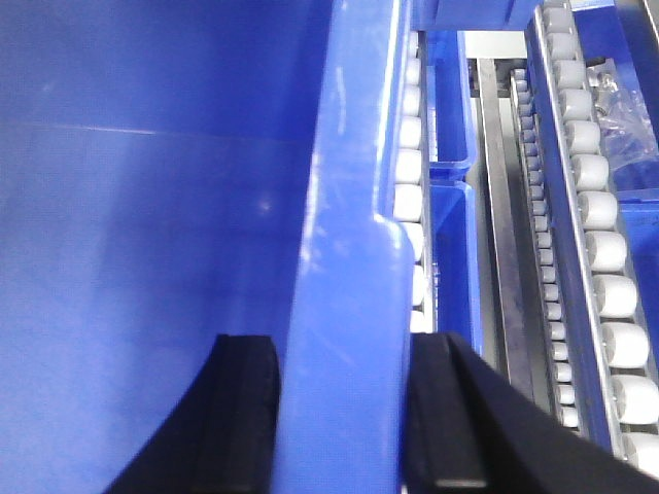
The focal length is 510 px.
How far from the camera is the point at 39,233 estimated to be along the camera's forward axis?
11.23 inches

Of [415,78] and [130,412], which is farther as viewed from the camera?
[415,78]

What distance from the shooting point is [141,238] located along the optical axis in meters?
0.28

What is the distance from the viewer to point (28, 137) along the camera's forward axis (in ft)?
0.99

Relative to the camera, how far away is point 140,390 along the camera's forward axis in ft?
0.84

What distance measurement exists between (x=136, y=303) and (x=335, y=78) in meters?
0.19

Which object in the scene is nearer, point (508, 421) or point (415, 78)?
point (508, 421)

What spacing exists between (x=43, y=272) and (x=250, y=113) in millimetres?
141

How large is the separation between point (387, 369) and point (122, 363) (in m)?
0.21

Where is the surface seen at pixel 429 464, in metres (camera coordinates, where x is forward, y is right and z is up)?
(0.078, 0.015, -0.036)

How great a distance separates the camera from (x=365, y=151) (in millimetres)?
116

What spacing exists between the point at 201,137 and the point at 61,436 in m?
0.17

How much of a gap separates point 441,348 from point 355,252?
0.03 metres

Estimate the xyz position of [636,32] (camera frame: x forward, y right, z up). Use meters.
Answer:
(0.424, 0.253, 0.162)

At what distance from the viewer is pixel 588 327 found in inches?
13.85

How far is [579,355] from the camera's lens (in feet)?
1.16

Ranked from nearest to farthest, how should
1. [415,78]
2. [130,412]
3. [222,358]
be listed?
1. [222,358]
2. [130,412]
3. [415,78]

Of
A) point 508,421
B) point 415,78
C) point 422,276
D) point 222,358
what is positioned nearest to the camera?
point 508,421

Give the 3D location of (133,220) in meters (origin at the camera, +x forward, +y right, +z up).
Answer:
(0.287, -0.110, 0.005)

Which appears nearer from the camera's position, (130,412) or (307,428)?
(307,428)

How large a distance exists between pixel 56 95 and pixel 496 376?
27.7cm

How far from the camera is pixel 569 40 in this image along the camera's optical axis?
506 millimetres

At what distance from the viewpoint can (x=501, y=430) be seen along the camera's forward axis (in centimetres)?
7.6
